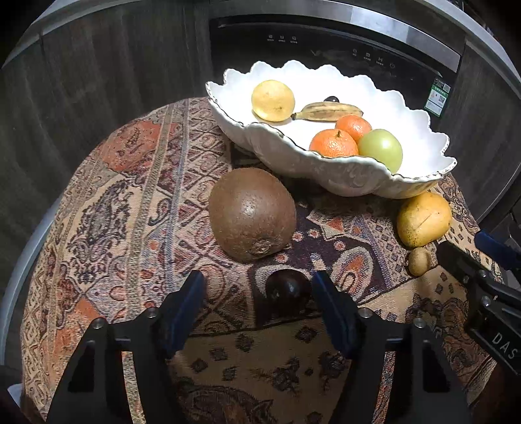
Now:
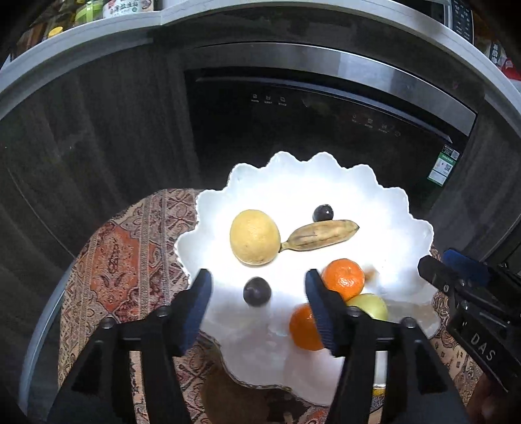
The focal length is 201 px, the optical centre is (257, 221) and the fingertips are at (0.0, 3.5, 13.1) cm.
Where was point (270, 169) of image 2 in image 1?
[285, 70]
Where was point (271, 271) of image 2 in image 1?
[287, 128]
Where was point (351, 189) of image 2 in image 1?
[353, 90]
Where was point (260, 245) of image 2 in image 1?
[279, 95]
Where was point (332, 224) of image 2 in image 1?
[339, 103]
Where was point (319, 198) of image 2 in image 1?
[327, 93]
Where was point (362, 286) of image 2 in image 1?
[371, 129]
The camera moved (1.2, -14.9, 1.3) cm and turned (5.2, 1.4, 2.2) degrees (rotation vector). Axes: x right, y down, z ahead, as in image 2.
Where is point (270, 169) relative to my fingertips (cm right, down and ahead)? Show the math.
Match in image 1: (285, 70)
Lens distortion: too large to triangulate
Depth ≈ 25.8 cm
Right of the camera ≈ 1.7 cm
Down from the camera ≈ -6.9 cm
Offset = (right, down, depth) - fingertips = (1.7, -6.9, 25.8) - (0.0, 3.5, 13.1) = (1.7, -10.4, 12.7) cm
Between the fingers? no
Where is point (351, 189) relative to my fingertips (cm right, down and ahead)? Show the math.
Match in image 1: (353, 90)
Lens distortion: too large to triangulate
Depth ≈ 26.0 cm
Right of the camera ≈ 13.2 cm
Down from the camera ≈ -4.6 cm
Offset = (right, down, depth) - fingertips = (13.2, -4.6, 26.0) - (0.0, 3.5, 13.1) = (13.2, -8.1, 12.9) cm
Between the fingers? no
